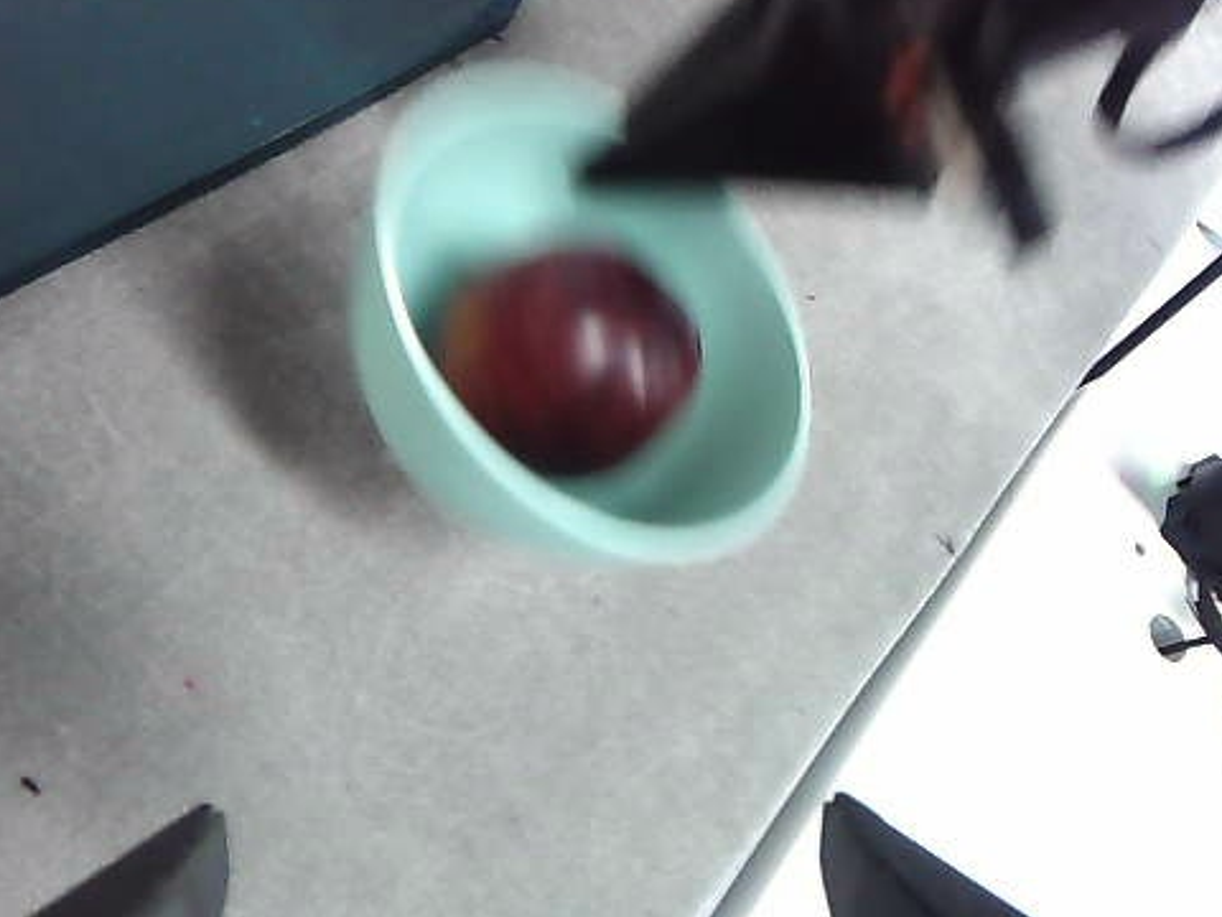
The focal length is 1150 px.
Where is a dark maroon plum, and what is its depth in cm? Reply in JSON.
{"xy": [568, 350], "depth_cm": 28.5}
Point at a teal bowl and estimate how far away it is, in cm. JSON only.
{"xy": [484, 189], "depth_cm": 30.1}
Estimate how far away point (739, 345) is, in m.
0.323
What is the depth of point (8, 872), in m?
0.263
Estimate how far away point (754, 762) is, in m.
0.360
